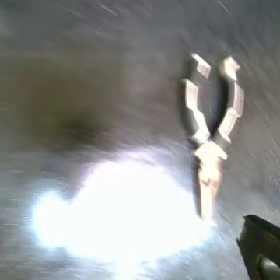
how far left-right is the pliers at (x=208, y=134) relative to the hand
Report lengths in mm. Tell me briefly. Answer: 87 mm to the right or so.
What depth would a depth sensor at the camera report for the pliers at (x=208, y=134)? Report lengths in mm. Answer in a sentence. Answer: I'd estimate 260 mm.
